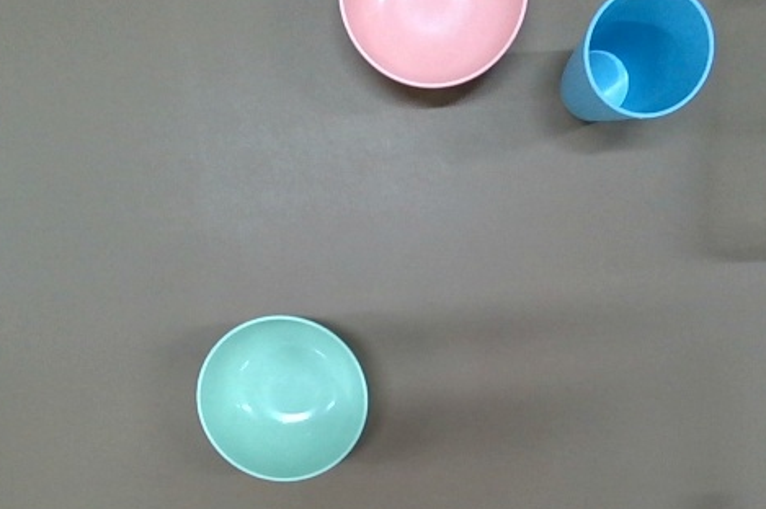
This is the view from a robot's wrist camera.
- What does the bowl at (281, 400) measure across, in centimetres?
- About 13.7 centimetres
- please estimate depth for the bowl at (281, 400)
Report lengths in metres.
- About 0.546 metres
